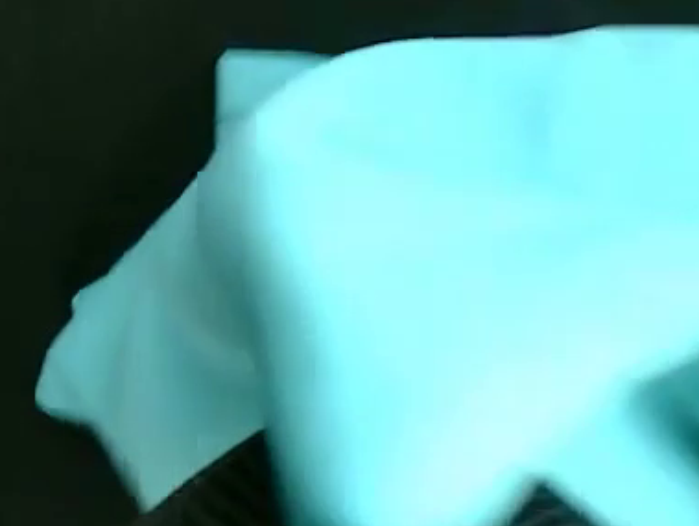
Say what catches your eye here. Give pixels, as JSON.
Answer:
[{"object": "cyan shirt", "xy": [618, 301]}]

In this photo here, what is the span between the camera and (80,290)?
0.228 meters

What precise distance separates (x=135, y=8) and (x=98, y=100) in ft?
0.088

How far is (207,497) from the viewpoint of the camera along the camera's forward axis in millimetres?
104

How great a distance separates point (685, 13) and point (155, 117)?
0.138m

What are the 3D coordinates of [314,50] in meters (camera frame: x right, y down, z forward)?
(-0.009, -0.055, 0.223)

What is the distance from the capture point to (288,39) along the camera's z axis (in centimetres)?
22.5

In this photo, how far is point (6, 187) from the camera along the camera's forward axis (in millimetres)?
239

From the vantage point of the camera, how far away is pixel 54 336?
23.1 centimetres

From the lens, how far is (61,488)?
0.228 metres

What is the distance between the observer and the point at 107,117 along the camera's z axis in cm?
23.4

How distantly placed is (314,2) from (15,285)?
0.362ft

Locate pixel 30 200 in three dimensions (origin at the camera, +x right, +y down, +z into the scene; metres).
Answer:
(-0.086, -0.017, 0.237)

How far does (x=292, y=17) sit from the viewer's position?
8.88 inches
